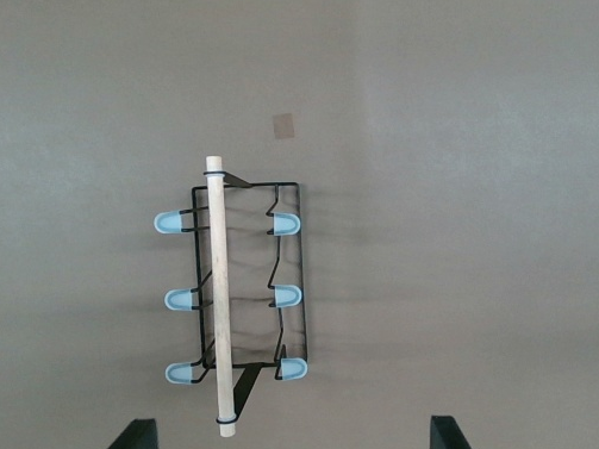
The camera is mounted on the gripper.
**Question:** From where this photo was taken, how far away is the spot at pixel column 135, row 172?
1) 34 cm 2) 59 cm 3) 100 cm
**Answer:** 2)

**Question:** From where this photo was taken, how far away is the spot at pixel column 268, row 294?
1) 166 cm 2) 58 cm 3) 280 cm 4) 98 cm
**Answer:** 2)

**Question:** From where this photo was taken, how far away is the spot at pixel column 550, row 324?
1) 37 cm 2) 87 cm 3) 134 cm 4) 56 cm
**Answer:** 4)

